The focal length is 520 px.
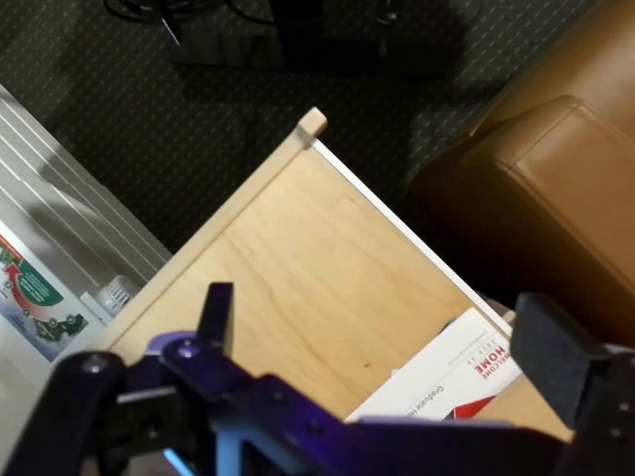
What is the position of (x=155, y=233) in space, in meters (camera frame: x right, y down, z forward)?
(-0.402, -0.011, 1.256)

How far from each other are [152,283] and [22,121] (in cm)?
70.0

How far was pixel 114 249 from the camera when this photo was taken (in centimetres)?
86.3

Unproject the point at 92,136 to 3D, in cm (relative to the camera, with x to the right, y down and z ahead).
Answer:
(-55.6, -25.0, 125.0)

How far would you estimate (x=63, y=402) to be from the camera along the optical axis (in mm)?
91

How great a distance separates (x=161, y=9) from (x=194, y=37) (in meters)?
0.65

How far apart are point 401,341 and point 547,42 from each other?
37.73 inches

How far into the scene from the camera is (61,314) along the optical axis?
25.07 inches

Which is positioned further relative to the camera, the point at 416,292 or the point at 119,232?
the point at 119,232

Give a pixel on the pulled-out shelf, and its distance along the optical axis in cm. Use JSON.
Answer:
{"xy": [327, 257], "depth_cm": 54.7}

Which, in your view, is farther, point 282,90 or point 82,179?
point 282,90

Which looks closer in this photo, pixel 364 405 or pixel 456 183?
pixel 364 405

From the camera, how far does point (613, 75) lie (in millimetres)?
678

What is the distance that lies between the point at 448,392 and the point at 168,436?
0.47 m

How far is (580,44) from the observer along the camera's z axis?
720 millimetres

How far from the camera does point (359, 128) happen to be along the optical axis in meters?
1.22

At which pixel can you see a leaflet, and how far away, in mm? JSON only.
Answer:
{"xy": [453, 371], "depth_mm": 539}

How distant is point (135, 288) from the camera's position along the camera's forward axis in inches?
27.02

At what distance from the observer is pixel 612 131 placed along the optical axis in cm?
50.3
